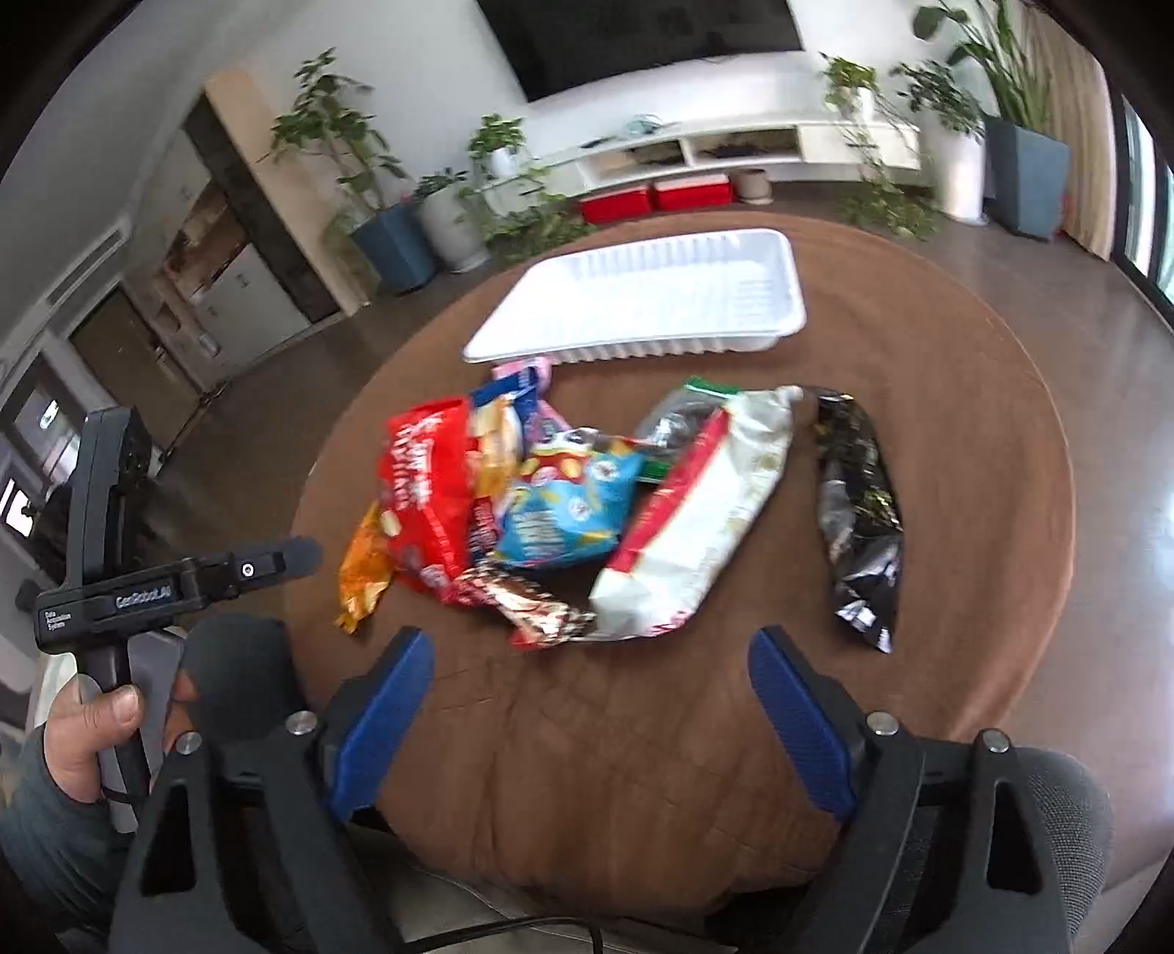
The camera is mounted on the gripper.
The white TV bench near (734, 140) and the red bag near (426, 492): distance? Tell me briefly. Somewhere around 233.0 cm.
How wide do my fingers need to spread to hold the blue bag near (566, 514)? Tell me briefly. I'd say 6.1 cm.
Identify the one closer to the camera: the white TV bench or the red bag near (426, 492). Tell me briefly. The red bag, by the look of it.
Is it the empty white tray or the black packet near (859, 514) that's closer to the camera? Tell me briefly. Pretty sure it's the black packet.
From the camera, how far is the white-and-red packet near (698, 514)? Tell me briefly. It's roughly 20.4 cm from the lens.
Length of the straight line joining the white-and-red packet near (698, 514) and the blue bag near (566, 514)? Tell me briefly. It's about 6.1 cm.
